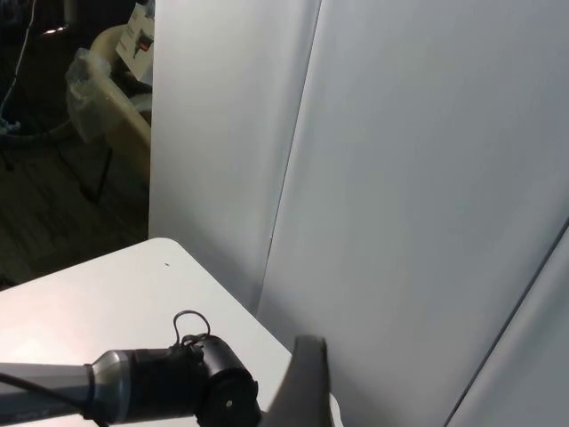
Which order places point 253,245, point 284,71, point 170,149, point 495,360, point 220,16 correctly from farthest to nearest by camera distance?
point 170,149, point 253,245, point 220,16, point 284,71, point 495,360

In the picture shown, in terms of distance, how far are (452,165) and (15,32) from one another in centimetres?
259.9

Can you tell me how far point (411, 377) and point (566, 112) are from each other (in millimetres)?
429

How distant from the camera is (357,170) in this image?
73.3 cm

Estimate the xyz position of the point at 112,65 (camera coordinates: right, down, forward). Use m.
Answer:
(-0.632, -0.605, 2.020)

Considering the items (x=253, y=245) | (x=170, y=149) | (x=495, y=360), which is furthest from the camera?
(x=170, y=149)

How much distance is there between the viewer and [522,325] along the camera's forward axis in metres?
0.614

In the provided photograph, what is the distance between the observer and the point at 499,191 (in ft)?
1.918

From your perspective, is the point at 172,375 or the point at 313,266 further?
the point at 313,266

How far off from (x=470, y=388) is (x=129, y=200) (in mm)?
2026

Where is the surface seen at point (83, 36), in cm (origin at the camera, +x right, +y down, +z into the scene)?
(-97.5, -93.5, 266.2)

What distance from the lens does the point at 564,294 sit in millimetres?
567

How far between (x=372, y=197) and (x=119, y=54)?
1610 millimetres

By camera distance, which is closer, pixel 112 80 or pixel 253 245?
pixel 253 245

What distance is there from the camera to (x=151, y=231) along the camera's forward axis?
1.317 meters

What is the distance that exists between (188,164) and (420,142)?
0.555 metres

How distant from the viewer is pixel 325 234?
0.826m

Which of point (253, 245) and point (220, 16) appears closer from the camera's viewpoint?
point (220, 16)

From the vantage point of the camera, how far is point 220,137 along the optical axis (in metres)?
0.963

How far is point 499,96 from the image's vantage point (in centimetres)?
55.3

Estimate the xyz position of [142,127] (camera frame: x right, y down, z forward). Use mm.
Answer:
(-478, -343, 1845)

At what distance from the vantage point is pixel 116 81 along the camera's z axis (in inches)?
79.95

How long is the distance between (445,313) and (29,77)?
2.758 m
